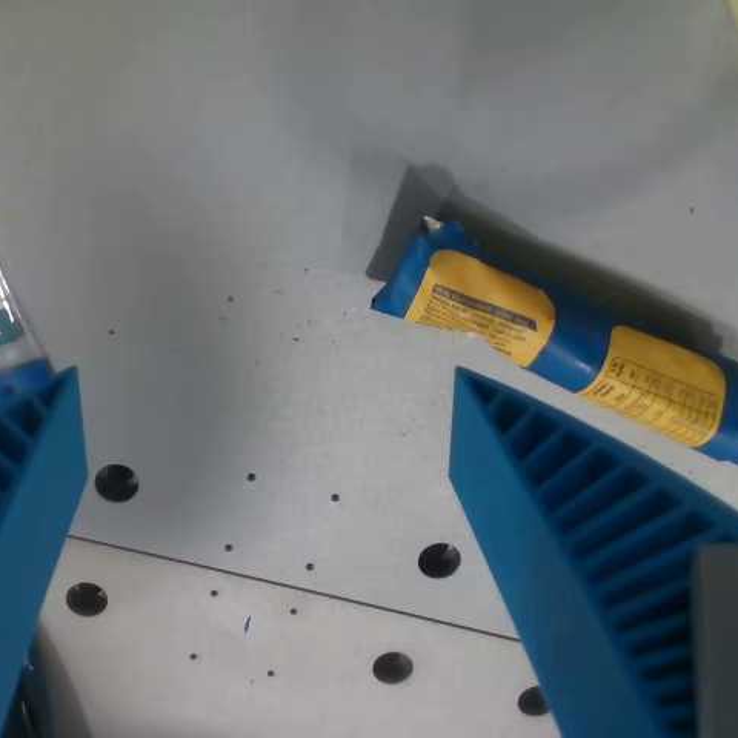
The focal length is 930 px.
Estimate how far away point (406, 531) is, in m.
0.39
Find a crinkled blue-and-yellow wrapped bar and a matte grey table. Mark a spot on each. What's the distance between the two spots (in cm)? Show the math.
Crinkled blue-and-yellow wrapped bar: pixel (568, 346), depth: about 32.2 cm
Matte grey table: pixel (239, 231), depth: about 33.7 cm
Offset in the image plane: about 12.2 cm
Depth offset = 33.7 - 32.2 = 1.5 cm
Straight-line distance = sqrt(offset in the image plane^2 + depth offset^2) = sqrt(12.2^2 + 1.5^2) = 12.3 cm
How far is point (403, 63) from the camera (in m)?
0.31
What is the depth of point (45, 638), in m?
0.42
